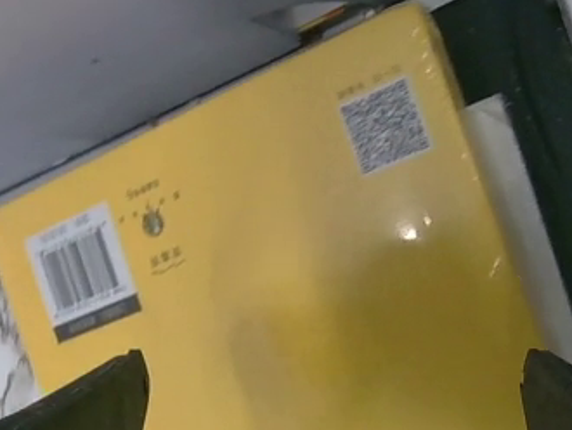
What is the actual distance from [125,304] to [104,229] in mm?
22

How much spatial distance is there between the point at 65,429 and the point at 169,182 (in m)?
0.09

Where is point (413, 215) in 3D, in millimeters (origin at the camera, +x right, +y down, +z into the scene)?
(31, 0, 164)

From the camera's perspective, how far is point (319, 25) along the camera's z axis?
221mm

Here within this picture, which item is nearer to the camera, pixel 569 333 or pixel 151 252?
pixel 569 333

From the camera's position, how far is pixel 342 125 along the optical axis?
170 millimetres

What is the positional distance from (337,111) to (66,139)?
111 millimetres

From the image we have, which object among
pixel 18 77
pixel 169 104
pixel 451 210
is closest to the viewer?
pixel 451 210

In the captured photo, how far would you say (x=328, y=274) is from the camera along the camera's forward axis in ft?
0.57

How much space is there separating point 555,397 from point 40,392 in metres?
0.17

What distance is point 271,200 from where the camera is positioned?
0.586 feet

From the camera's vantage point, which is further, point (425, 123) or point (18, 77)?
point (18, 77)

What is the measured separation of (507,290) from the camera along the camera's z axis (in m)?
0.15

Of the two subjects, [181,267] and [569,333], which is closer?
[569,333]

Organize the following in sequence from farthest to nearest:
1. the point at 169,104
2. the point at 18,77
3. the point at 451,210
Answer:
the point at 169,104
the point at 18,77
the point at 451,210

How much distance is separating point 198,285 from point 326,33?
0.10m

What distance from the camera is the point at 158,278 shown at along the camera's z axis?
194 mm

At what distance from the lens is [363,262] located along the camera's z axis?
16.9cm

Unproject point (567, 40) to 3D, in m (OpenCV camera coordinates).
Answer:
(0.072, -0.044, 0.170)

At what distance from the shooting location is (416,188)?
16.3 centimetres

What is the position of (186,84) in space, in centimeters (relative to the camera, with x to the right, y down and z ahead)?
(-3.2, -4.2, 23.0)

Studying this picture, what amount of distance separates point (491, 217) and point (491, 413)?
47mm

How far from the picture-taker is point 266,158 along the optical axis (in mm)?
178
